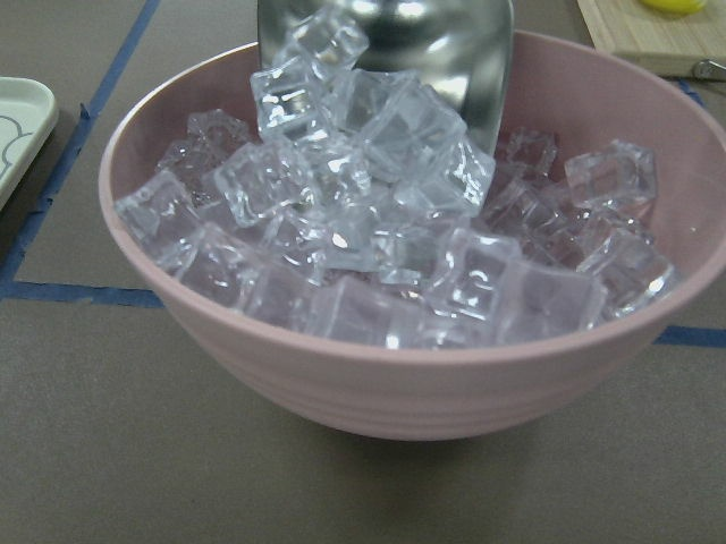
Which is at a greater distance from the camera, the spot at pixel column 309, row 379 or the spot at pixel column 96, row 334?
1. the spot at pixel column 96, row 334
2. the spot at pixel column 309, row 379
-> 1
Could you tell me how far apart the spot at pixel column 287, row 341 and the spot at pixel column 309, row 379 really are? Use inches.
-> 0.7 inches
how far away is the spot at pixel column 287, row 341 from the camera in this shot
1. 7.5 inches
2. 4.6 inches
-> 2
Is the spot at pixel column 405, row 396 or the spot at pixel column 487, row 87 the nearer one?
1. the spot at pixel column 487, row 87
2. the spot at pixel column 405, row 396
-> 2
